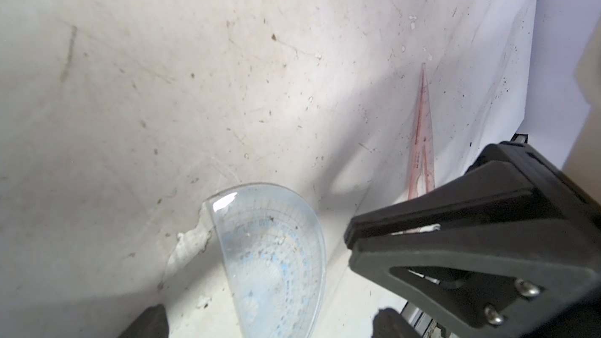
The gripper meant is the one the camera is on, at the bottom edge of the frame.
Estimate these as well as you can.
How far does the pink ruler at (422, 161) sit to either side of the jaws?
right: 11.8 cm

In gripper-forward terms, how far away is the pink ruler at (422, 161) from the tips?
approximately 13.9 cm

